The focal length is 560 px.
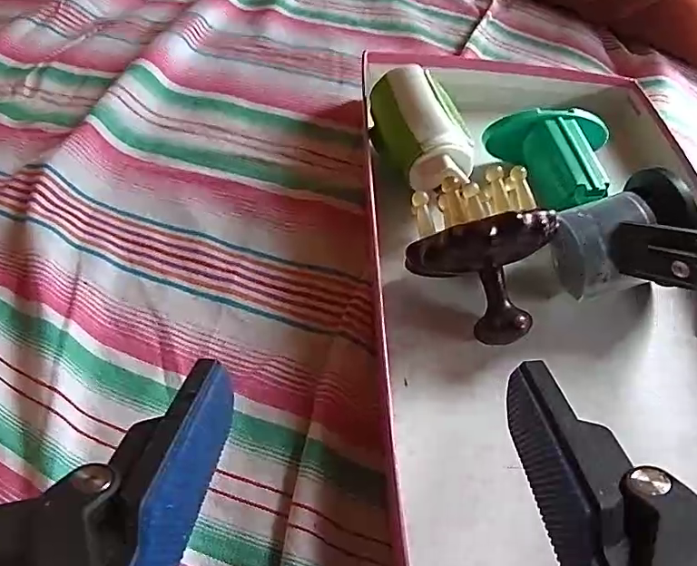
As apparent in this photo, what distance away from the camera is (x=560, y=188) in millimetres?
260

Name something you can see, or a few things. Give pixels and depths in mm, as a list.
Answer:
- striped bedspread (101, 179): 278 mm

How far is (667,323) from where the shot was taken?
0.242m

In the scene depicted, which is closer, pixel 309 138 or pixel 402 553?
pixel 402 553

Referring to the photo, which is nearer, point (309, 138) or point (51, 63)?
point (309, 138)

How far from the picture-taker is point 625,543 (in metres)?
0.068

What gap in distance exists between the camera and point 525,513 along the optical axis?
188mm

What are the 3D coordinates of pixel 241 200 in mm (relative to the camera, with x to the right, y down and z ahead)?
(-54, -41, 277)

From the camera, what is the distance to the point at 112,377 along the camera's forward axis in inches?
8.34

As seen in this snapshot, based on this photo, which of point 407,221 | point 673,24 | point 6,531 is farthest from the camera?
point 673,24

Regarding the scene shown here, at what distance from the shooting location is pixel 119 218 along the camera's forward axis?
10.43 inches

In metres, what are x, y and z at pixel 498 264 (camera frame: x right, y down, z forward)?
(0.058, -0.007, 0.212)

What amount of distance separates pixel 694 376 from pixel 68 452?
27.1 cm

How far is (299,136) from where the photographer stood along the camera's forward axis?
0.310 meters

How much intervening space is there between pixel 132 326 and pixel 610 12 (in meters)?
0.452

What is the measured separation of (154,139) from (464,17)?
0.269 m

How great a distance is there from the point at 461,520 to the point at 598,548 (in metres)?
0.127

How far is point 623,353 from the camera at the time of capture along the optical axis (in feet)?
0.759
